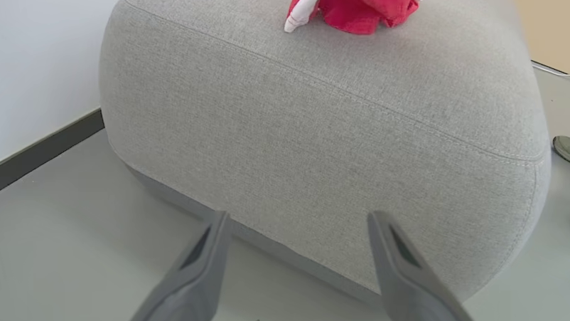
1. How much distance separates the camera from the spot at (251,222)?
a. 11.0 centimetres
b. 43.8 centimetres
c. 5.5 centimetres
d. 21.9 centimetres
b
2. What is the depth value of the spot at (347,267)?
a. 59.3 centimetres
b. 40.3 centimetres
b
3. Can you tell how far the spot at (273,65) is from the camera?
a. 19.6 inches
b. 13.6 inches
b
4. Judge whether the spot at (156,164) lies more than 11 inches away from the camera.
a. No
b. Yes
b
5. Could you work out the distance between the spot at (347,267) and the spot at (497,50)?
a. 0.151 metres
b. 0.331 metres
b
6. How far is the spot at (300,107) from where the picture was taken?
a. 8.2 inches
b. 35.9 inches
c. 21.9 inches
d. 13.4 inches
d
